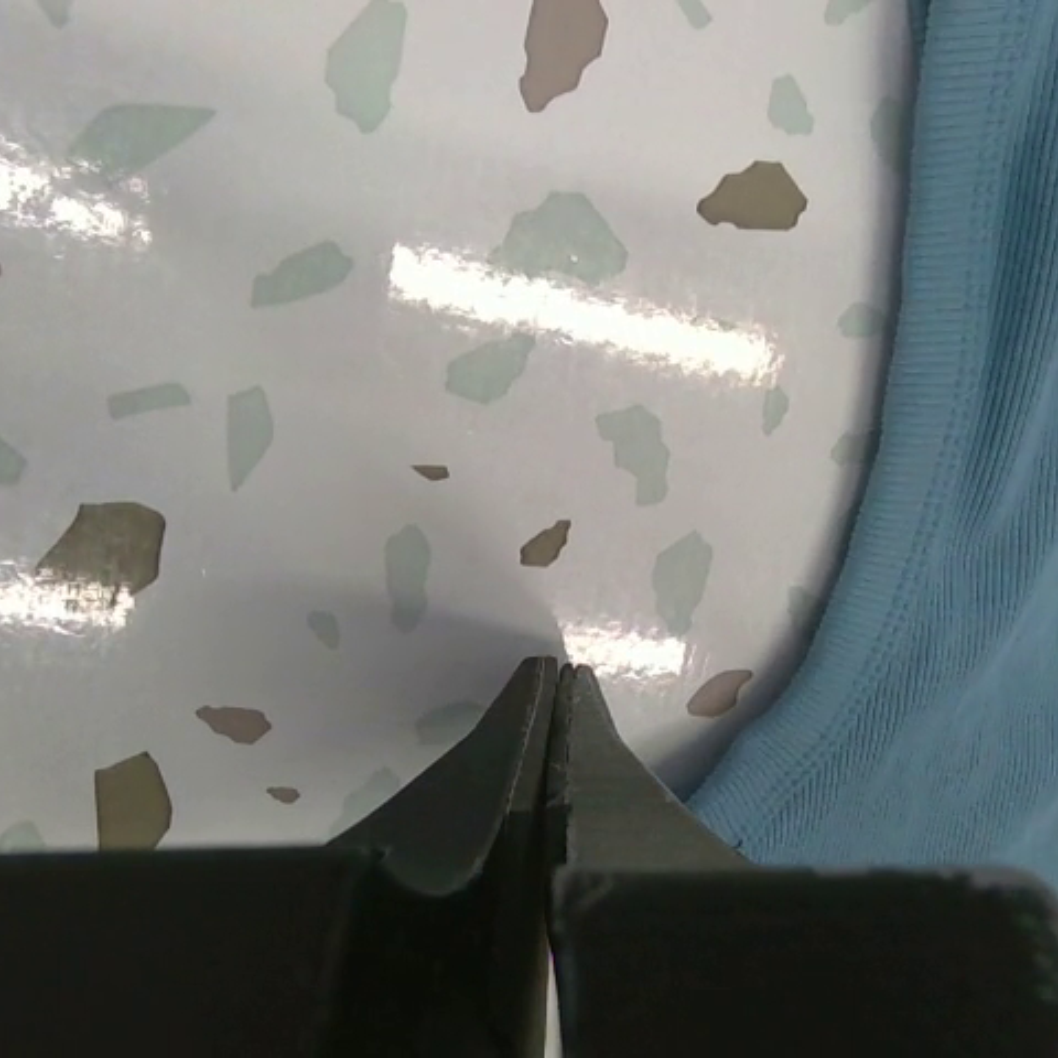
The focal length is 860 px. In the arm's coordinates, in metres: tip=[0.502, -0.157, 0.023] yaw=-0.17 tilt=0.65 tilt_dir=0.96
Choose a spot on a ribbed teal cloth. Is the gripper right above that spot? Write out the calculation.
Ribbed teal cloth: at (1043, 684)
Going straight down, the gripper lands at: (547, 663)
Gap right in the image ≈ 0.118 m
Gap up in the image ≈ -0.020 m
Image right, in the arm's axes = (cos(yaw), sin(yaw)) = (cos(-0.17), sin(-0.17)) = (0.986, -0.169)
Image up, in the arm's axes = (-sin(yaw), cos(yaw)) = (0.169, 0.986)
Move = gap right * image right + gap up * image up = 0.118 * (0.986, -0.169) + (-0.020) * (0.169, 0.986) = (0.113, -0.040) m
New position = tip + move = (0.502, -0.157) + (0.113, -0.040) = (0.615, -0.197) m
Length of the move = sqrt(0.113^2 + (-0.040)^2) = 0.120 m
Lined up (within 0.02 m)? 0.120 >= 0.02, so no
